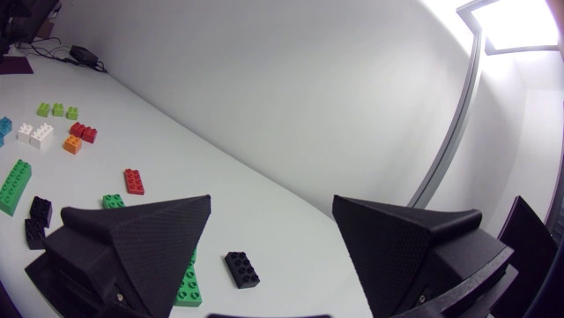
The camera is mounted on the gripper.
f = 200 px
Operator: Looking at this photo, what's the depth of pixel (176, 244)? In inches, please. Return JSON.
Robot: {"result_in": 2.8}
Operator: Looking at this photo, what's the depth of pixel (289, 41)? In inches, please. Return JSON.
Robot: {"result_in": 28.4}
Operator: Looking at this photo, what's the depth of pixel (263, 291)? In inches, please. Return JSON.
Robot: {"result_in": 10.3}
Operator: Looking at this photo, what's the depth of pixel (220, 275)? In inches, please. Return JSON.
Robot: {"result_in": 9.9}
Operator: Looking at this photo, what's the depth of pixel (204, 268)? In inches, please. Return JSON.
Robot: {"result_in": 9.8}
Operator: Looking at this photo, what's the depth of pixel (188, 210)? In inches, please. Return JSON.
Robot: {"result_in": 3.2}
